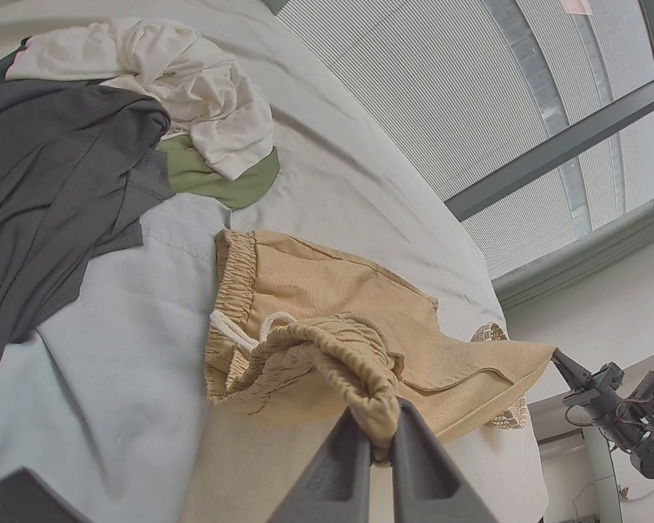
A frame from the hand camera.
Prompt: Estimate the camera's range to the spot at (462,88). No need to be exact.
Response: 37 in

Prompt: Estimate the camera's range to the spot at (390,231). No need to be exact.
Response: 22 in

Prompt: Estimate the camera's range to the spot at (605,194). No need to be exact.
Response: 40 in

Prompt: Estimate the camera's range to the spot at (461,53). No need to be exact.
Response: 33 in

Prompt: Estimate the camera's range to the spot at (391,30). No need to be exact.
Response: 33 in

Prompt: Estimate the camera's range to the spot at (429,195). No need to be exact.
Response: 41 in

